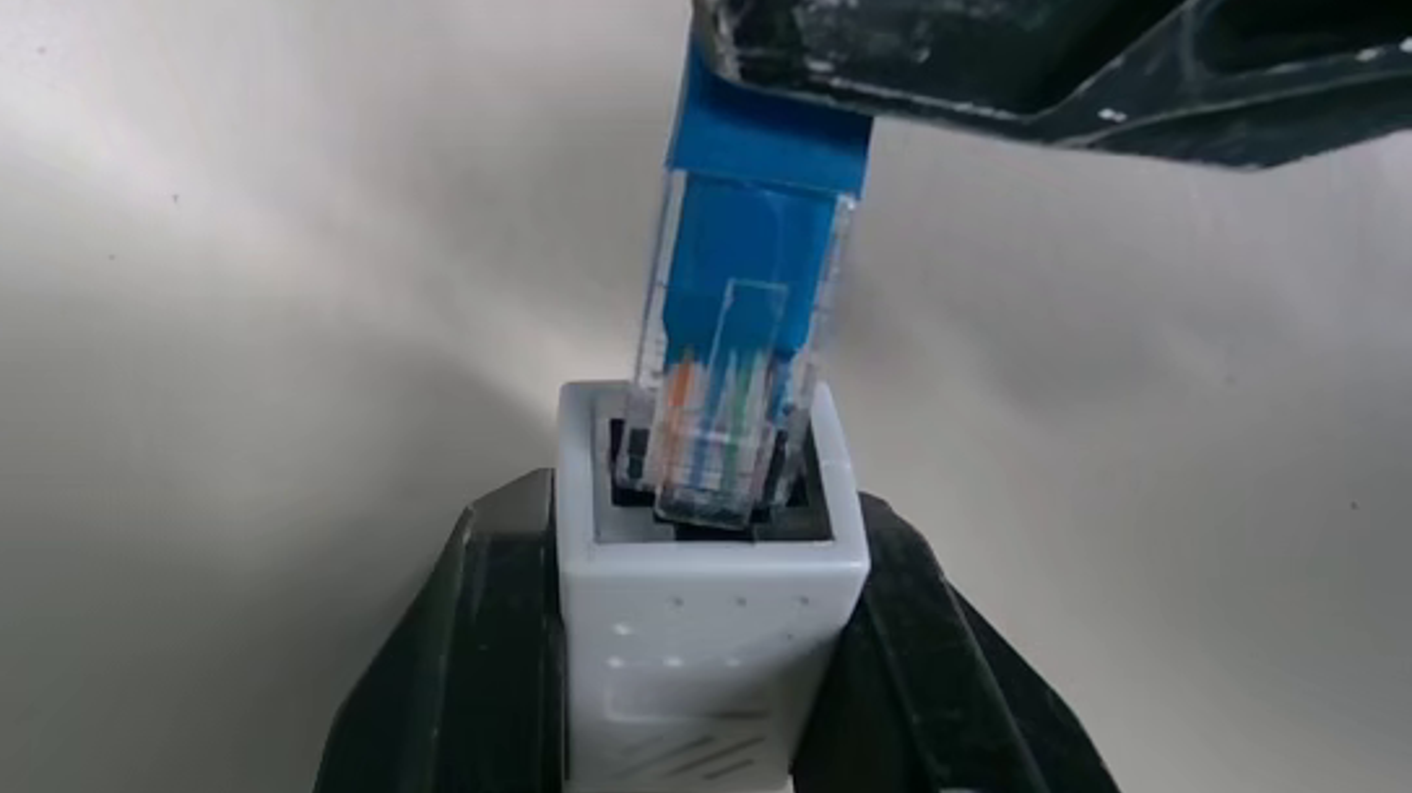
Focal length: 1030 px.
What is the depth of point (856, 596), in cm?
7.1
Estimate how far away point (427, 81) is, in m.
0.124
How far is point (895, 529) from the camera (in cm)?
8.0
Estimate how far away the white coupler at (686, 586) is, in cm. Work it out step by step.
Real span ~ 2.1 cm
Edge pixels: (560, 586), (862, 586)
Span in the image = 862 - 560 = 302 px
Depth = focal length * real span / span in the image = 1030 * 2.1 / 302 = 7.2 cm
